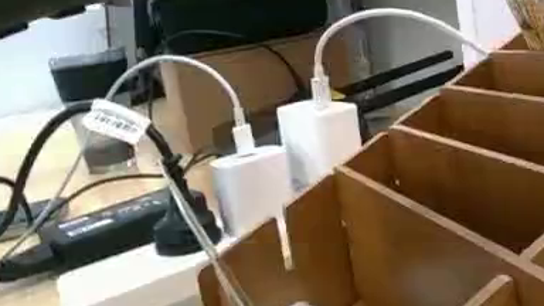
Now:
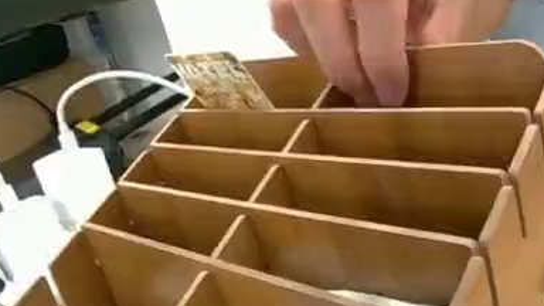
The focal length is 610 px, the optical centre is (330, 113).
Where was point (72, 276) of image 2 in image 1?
[307, 231]
